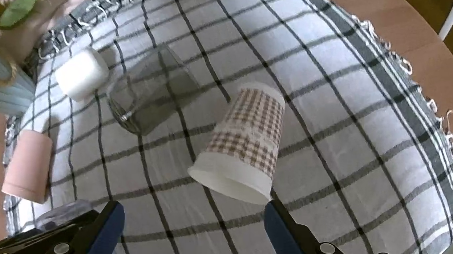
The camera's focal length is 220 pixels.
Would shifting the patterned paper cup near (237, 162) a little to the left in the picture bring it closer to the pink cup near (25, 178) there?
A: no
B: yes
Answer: B
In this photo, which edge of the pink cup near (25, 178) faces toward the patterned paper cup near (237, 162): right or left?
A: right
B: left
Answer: A
